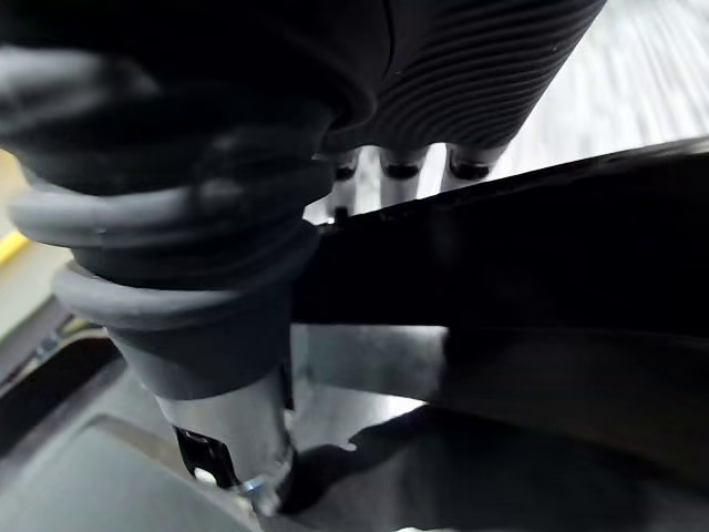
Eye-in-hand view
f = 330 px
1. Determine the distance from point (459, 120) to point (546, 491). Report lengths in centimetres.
The Euclidean distance from point (459, 120) to point (546, 491) measures 16 cm.
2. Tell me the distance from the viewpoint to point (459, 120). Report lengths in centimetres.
Point (459, 120) is at a depth of 8 cm.
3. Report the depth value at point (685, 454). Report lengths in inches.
In this image, the depth of point (685, 454) is roughly 4 in.
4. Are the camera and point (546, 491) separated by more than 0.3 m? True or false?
False
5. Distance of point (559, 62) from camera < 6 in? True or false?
True
